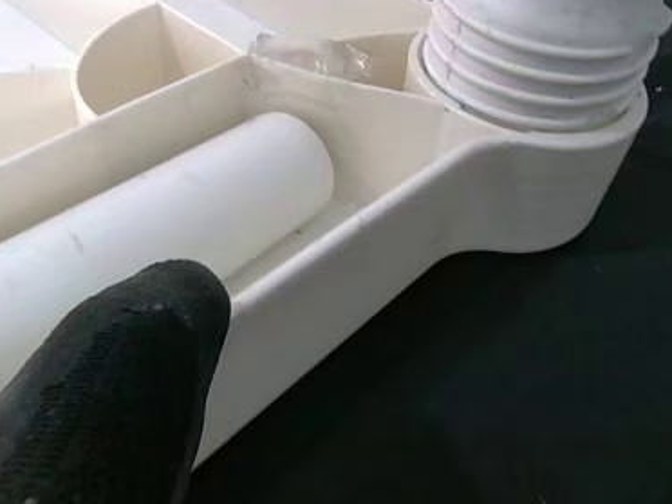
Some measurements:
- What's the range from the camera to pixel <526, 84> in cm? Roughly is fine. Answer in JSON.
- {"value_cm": 15}
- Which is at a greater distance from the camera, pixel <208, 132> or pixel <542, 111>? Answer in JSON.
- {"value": "pixel <208, 132>"}
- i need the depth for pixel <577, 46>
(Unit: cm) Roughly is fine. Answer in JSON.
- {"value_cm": 14}
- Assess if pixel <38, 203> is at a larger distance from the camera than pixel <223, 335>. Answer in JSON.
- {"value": true}
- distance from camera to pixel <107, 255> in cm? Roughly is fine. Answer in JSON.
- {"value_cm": 14}
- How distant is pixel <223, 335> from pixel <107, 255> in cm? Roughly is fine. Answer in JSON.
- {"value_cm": 5}
